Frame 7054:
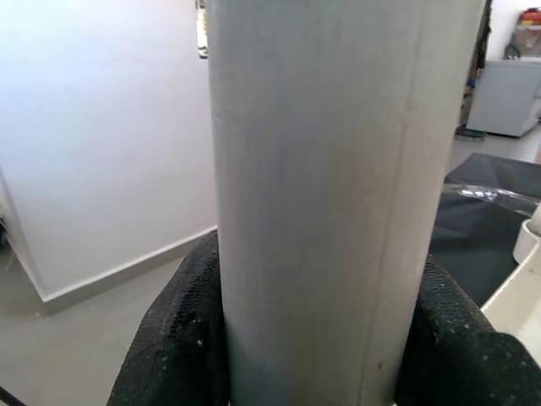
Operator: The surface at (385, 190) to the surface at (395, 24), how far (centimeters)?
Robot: 2.4 cm
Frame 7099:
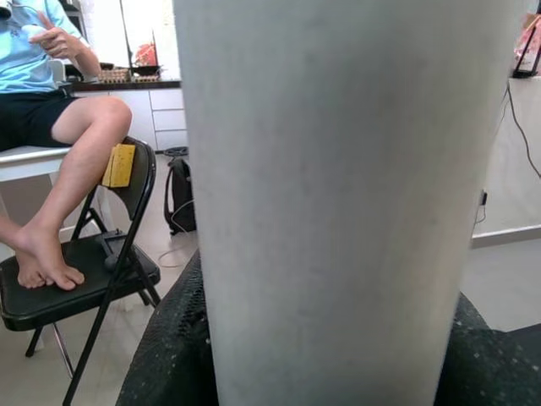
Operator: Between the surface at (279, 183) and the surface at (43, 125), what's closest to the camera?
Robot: The surface at (279, 183)
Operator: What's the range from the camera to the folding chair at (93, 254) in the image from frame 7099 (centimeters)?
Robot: 91.2 cm
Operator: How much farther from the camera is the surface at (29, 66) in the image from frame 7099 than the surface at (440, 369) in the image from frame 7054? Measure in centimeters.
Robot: 95.3 cm
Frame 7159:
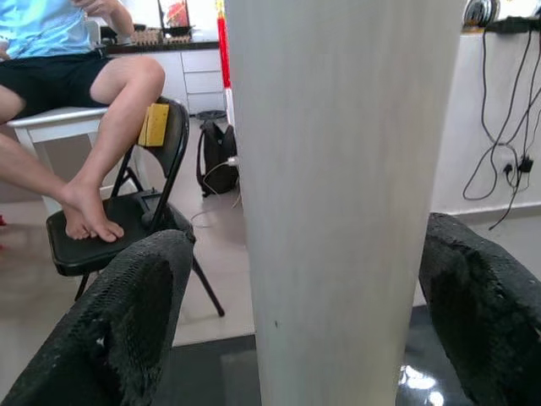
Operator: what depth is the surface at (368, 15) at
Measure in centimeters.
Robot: 4.7 cm
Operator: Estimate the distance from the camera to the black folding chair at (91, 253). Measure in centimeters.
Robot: 81.6 cm
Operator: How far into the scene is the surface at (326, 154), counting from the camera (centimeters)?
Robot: 5.5 cm
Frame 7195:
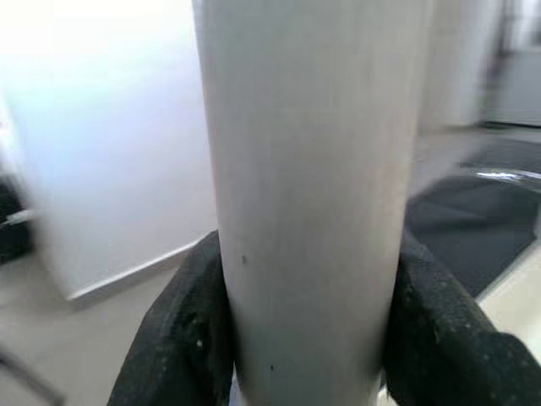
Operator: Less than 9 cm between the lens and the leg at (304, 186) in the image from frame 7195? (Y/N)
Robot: Y
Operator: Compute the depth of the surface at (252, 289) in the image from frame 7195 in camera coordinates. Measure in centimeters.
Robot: 6.2 cm
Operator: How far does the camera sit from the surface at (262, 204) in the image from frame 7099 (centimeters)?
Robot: 5.6 cm
